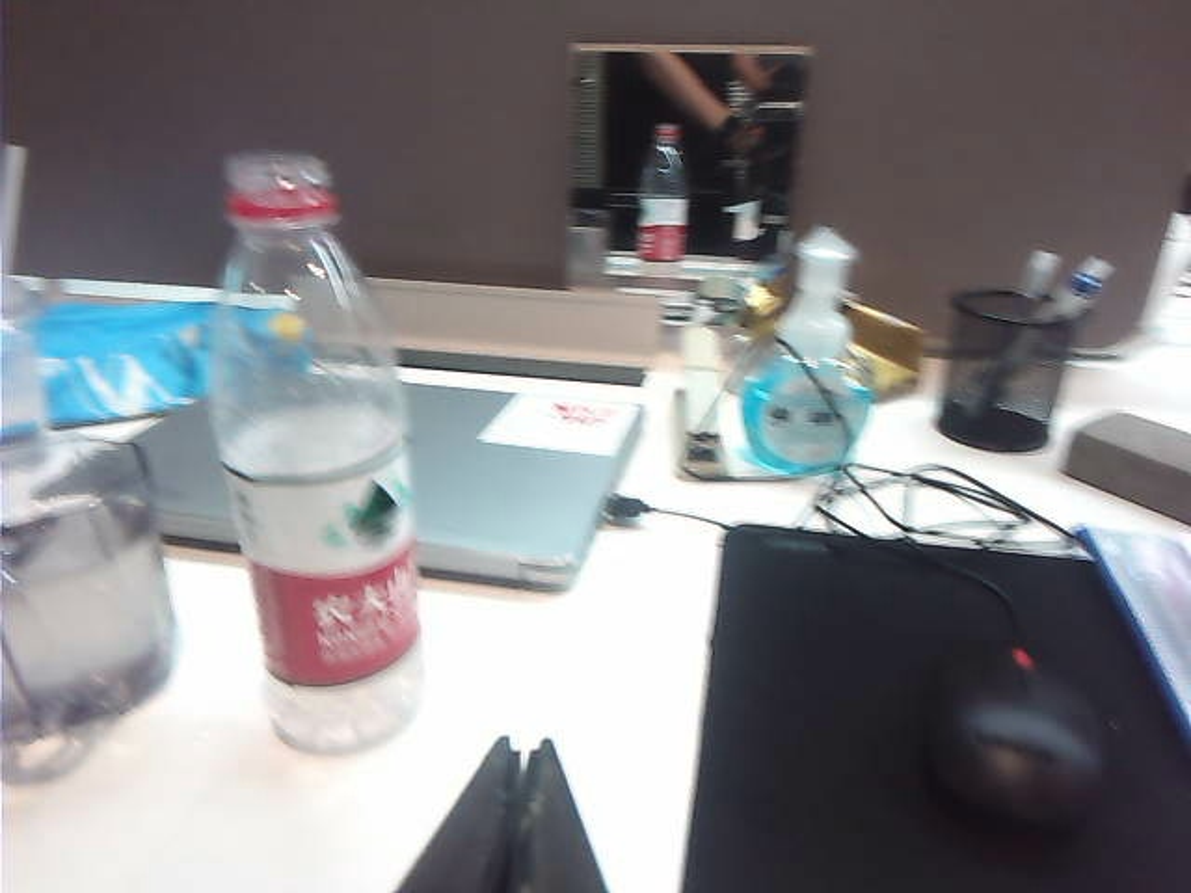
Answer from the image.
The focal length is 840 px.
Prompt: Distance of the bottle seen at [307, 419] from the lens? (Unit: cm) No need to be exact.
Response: 28 centimeters.

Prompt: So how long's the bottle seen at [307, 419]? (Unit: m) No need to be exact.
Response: That's around 0.22 meters.

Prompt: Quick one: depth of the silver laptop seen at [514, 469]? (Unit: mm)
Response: 522 millimeters, roughly.

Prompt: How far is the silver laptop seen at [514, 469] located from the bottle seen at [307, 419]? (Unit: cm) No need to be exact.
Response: roughly 25 centimeters

